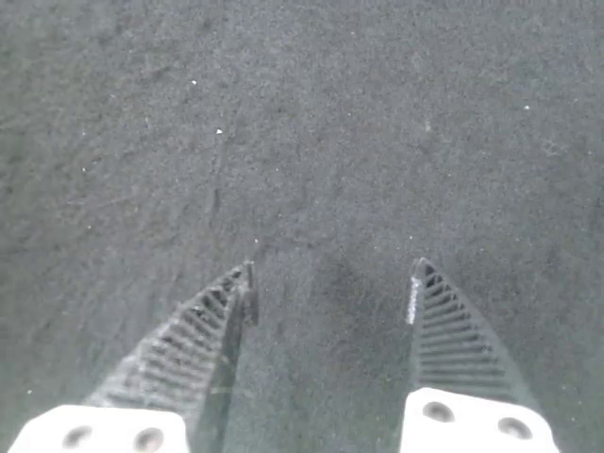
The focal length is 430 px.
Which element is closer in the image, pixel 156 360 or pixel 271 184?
pixel 156 360

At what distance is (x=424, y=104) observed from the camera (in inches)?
6.81

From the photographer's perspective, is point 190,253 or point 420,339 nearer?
point 420,339

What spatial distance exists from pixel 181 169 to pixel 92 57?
0.201 feet

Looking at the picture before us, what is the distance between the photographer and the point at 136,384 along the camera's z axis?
8.6 cm

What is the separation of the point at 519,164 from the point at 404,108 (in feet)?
0.16

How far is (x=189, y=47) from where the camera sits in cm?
17.7

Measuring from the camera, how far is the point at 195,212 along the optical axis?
167 mm

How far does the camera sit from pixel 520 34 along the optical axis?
17.7cm

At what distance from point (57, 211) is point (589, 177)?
208 millimetres

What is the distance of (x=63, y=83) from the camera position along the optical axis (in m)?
0.17

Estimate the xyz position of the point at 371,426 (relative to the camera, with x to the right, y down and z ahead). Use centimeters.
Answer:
(2.7, 7.4, 15.5)

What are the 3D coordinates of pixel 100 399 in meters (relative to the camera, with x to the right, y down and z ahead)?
(-0.037, 0.034, 0.082)

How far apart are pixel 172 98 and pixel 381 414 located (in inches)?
5.74

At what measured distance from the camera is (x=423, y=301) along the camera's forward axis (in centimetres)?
11.3

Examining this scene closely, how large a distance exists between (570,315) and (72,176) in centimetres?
19.8

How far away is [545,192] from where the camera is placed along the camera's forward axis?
0.17 m

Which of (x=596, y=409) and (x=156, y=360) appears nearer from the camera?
(x=156, y=360)

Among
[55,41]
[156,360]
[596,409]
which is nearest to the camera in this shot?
[156,360]

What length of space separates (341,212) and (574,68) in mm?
112

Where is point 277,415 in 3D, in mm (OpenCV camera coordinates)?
(-7, 71, 156)

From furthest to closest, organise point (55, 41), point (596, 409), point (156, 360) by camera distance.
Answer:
point (55, 41) > point (596, 409) > point (156, 360)

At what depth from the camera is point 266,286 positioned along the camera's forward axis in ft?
0.54
